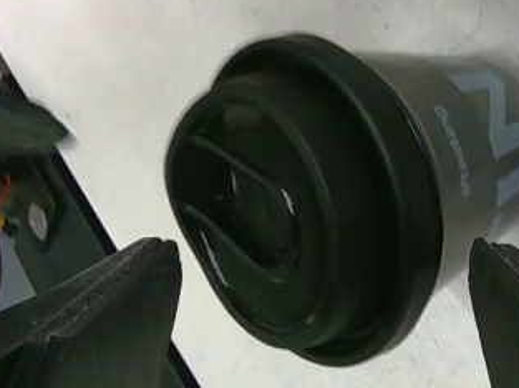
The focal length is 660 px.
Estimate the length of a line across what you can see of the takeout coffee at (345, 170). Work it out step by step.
True span ≈ 8.3 cm
Endpoints: (231, 59), (455, 276)
Span in pixels = √((455 - 231)² + (276 - 59)²) = 312 px
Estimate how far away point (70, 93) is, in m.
0.465
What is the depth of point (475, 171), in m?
0.172
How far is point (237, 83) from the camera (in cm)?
16.1
